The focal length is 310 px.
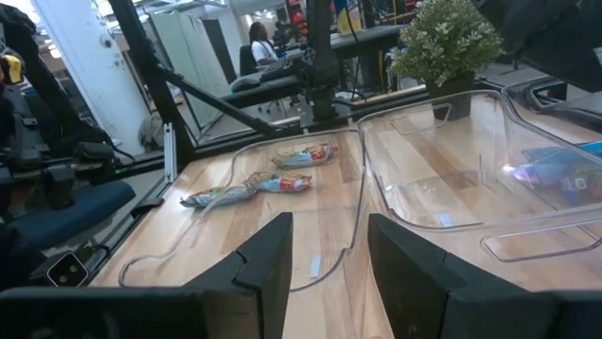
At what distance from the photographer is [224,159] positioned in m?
0.702

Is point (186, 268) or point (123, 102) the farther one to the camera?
point (123, 102)

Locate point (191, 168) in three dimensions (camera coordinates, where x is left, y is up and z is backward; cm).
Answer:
(25.1, 0.3, -70.4)

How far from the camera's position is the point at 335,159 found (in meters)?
0.558

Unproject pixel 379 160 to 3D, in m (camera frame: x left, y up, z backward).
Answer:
(-0.130, 0.015, -0.511)

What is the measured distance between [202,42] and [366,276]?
14.911 feet

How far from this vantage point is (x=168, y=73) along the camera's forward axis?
0.678 meters

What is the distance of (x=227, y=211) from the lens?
18.94 inches

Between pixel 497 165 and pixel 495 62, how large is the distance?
263mm

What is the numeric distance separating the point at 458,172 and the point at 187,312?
1.481ft

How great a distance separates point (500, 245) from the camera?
29.4 centimetres

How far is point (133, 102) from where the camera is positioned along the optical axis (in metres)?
4.249

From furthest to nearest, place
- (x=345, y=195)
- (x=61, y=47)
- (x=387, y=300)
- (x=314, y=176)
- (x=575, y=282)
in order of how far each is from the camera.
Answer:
(x=61, y=47), (x=314, y=176), (x=345, y=195), (x=575, y=282), (x=387, y=300)

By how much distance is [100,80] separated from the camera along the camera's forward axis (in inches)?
152.82

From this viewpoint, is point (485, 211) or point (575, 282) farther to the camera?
point (485, 211)

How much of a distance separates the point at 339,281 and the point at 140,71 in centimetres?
61.6

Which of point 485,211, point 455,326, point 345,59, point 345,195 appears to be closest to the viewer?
point 455,326

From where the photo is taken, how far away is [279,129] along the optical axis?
0.728 meters

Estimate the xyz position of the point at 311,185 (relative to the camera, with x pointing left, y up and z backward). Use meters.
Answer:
(-0.018, -0.025, -0.493)

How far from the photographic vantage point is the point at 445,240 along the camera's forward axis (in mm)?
318

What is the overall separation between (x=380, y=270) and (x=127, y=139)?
15.426 feet

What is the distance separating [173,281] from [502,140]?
488 millimetres

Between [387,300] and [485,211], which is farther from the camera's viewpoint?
[485,211]
